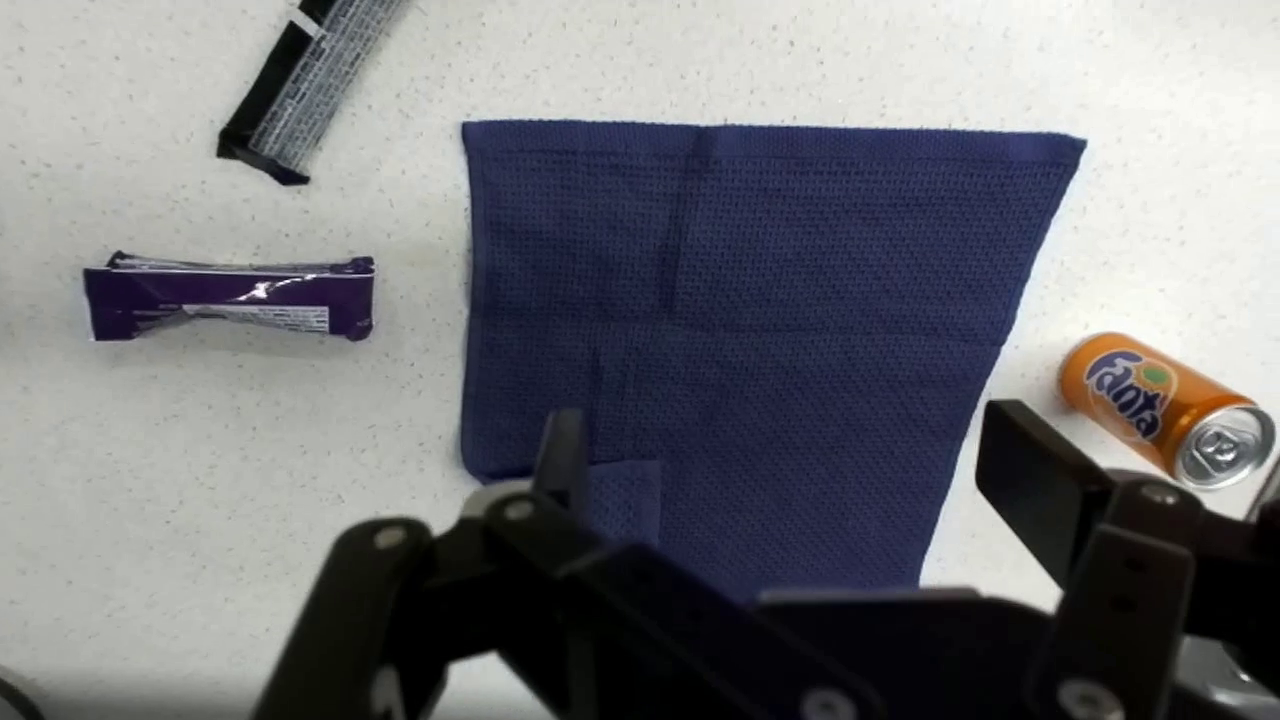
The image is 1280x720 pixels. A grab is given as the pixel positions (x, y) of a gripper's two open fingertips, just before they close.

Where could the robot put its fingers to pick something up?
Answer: [[234, 243], [247, 330]]

